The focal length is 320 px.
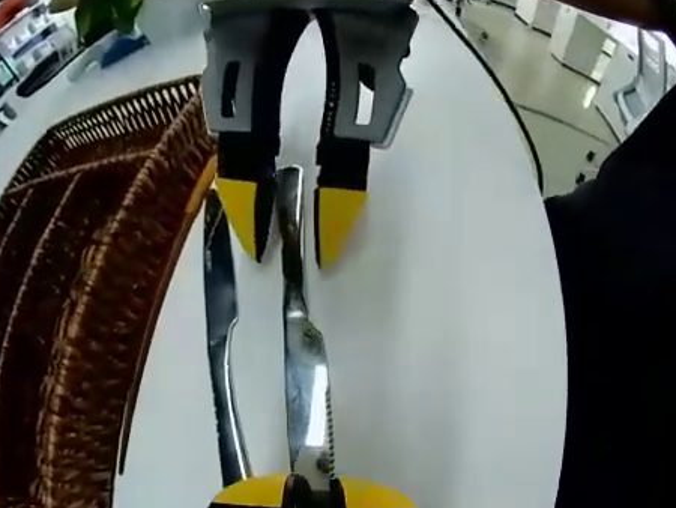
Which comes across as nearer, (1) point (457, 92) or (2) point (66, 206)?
(2) point (66, 206)

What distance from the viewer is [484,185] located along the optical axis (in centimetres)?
20.9

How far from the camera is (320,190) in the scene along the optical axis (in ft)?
0.45

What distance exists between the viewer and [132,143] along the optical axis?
25.2 cm

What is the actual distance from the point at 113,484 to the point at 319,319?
161 millimetres

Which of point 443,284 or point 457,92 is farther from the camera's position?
point 457,92

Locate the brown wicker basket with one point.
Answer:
(60, 338)

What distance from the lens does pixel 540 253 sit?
0.18 m

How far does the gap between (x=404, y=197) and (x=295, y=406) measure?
0.467ft

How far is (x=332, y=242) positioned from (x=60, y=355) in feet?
0.65

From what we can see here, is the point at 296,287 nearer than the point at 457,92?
Yes

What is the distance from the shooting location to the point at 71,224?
17.3 cm

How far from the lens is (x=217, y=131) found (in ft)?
0.42

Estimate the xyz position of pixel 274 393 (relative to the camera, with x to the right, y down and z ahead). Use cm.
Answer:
(-3.1, 6.8, 14.3)

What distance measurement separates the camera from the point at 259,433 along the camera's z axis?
133 millimetres

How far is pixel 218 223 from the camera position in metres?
0.20

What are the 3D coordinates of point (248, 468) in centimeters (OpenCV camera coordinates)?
(-4.3, 10.2, 12.3)

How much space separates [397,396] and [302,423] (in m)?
0.05
